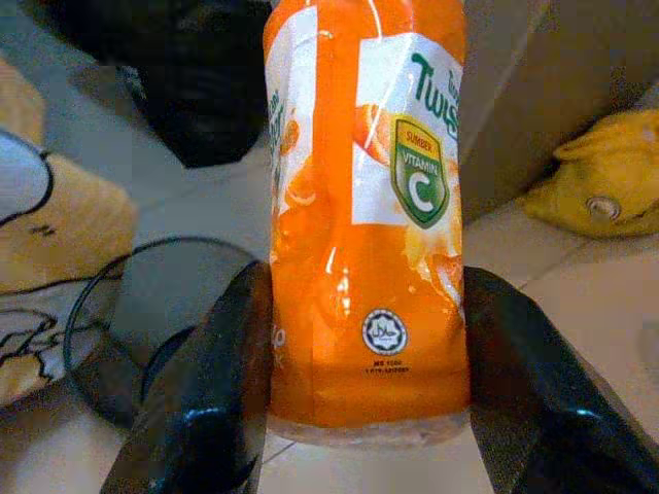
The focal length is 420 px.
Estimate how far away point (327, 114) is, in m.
0.087
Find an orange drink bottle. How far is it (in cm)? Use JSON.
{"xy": [366, 206], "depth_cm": 8.1}
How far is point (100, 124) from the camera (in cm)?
94.7
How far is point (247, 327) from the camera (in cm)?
6.9
